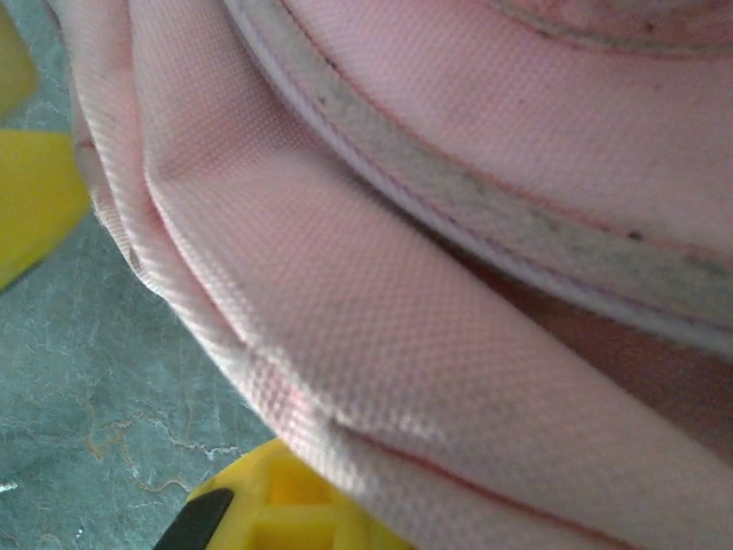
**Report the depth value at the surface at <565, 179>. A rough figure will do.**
About 74 mm.

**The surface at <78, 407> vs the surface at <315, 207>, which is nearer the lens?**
I'd say the surface at <315, 207>.

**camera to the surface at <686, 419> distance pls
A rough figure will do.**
Maybe 81 mm.

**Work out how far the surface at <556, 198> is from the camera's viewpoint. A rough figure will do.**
Maybe 73 mm.

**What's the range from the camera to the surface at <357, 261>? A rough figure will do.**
Maybe 69 mm.

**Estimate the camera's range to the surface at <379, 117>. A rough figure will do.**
Maybe 82 mm.

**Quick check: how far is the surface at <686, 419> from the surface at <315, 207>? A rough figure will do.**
Looks like 77 mm.

